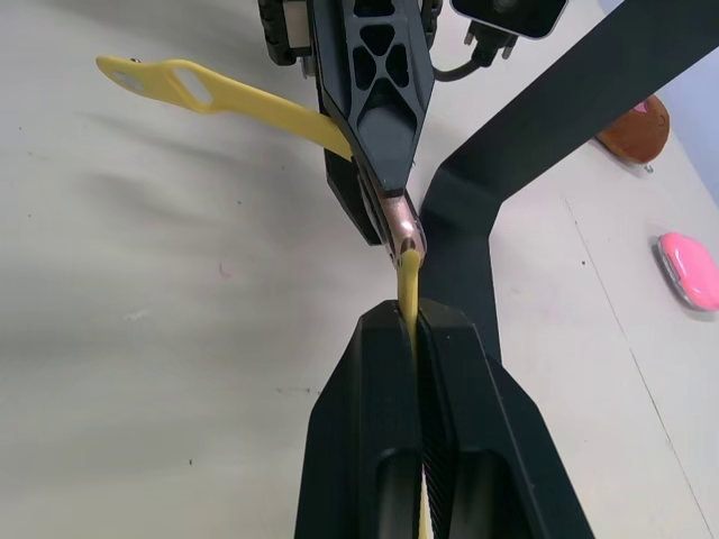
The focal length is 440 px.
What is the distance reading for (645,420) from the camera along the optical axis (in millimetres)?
285

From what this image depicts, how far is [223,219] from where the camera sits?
7.34 inches

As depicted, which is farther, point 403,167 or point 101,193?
point 101,193

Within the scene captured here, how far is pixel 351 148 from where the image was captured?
0.377 feet

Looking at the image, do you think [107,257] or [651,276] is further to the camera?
[651,276]

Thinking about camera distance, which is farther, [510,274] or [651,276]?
[651,276]

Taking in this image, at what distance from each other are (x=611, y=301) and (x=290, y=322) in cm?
26.8

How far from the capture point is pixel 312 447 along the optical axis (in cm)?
6.3

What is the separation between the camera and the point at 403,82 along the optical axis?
11.3cm

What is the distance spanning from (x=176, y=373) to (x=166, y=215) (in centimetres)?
6.3

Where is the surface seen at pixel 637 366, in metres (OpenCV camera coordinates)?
(0.197, 0.069, 0.312)

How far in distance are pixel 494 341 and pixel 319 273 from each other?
0.10 metres

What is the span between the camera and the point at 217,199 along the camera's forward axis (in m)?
0.19

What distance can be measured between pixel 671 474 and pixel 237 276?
286 millimetres

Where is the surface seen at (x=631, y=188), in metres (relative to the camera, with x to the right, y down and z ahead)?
(0.292, -0.086, 0.471)

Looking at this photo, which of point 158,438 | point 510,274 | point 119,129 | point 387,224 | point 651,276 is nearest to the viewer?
point 387,224

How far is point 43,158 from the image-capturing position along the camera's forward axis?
159 millimetres

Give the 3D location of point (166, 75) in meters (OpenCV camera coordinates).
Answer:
(-0.057, -0.057, 0.132)

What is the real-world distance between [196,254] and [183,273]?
1.0 centimetres

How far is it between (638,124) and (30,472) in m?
0.56

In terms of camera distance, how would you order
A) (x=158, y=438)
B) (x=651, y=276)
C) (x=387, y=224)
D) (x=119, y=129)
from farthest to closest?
(x=651, y=276), (x=119, y=129), (x=158, y=438), (x=387, y=224)

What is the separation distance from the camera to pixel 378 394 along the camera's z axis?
0.210ft

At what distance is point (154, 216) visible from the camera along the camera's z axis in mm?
171
